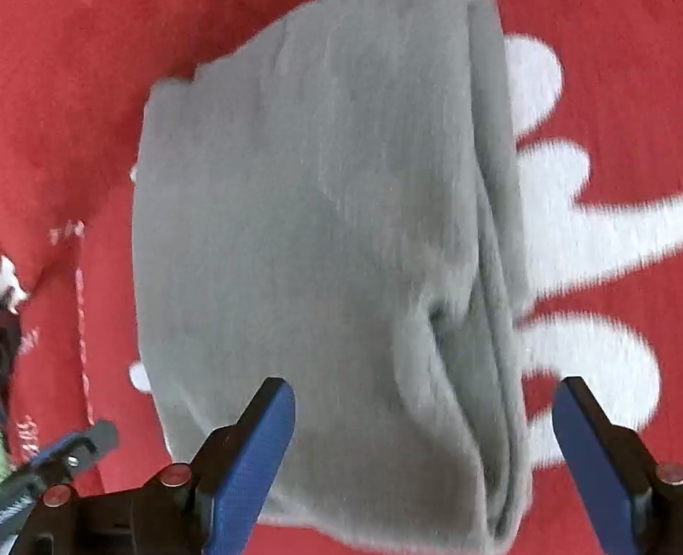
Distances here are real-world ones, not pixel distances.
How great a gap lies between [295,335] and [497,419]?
0.286ft

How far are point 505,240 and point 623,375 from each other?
0.227 feet

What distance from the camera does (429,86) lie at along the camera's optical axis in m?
0.160

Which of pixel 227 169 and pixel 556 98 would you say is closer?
pixel 556 98

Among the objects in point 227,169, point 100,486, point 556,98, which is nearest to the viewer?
point 556,98

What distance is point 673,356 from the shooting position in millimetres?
128

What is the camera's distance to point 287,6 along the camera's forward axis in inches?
10.16

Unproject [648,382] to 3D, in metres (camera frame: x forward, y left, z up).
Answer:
(0.133, -0.111, -0.041)

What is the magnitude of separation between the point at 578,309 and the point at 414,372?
67 mm

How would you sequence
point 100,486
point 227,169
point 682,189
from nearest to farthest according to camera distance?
point 682,189 → point 227,169 → point 100,486

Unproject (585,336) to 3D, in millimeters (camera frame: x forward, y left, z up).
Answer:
(149, -90, -23)

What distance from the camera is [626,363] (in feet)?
0.455

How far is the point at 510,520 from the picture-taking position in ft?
0.443

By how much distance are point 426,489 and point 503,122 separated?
14.7 centimetres

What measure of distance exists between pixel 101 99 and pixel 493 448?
1.152ft

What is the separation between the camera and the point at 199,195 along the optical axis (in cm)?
23.3

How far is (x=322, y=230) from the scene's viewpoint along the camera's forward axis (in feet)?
0.592

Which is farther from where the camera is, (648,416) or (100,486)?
(100,486)

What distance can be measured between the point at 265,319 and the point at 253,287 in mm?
16

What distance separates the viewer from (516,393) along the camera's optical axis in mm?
145

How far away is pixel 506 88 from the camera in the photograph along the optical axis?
171 mm

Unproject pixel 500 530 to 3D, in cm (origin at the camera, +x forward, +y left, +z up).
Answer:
(13.4, -5.3, -9.2)

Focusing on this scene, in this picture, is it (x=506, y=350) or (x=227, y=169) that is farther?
(x=227, y=169)
